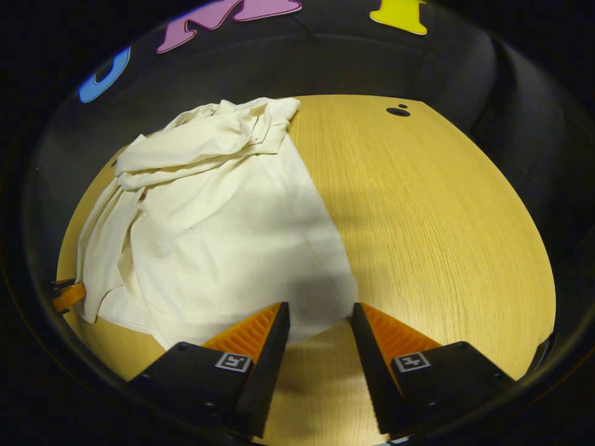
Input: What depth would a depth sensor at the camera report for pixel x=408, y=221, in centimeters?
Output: About 17.3 centimeters from the camera.
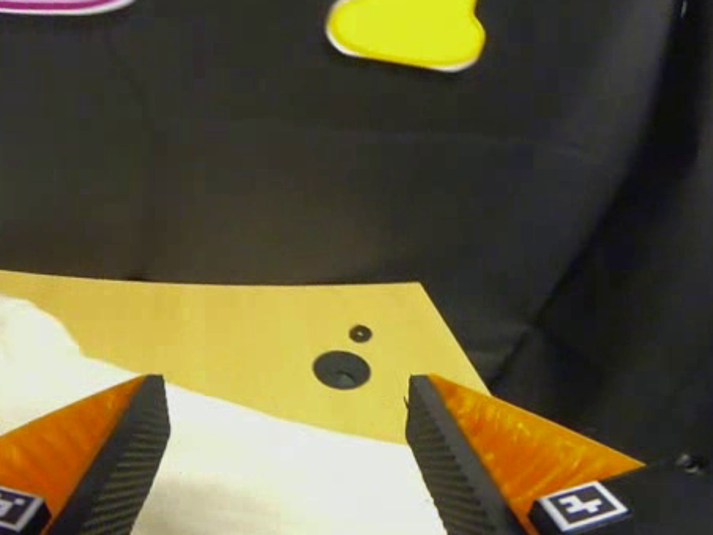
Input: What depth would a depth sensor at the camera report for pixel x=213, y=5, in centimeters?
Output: About 32.0 centimeters from the camera.
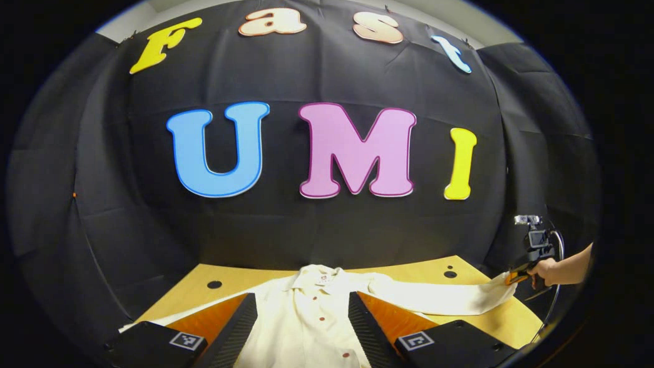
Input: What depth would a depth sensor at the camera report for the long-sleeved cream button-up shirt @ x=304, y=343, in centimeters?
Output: About 30.0 centimeters from the camera.
